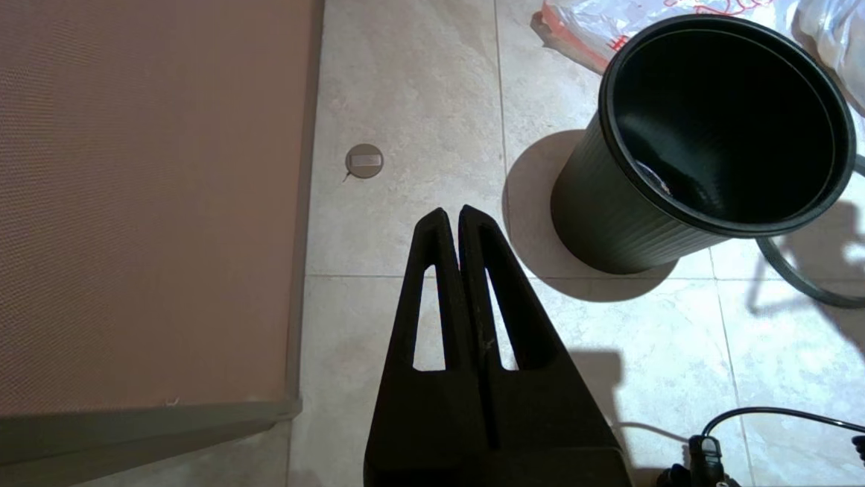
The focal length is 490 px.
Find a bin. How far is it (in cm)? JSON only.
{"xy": [620, 224], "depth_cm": 55.8}
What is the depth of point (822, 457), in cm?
66.2
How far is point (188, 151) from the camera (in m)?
0.35
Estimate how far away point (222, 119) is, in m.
0.42
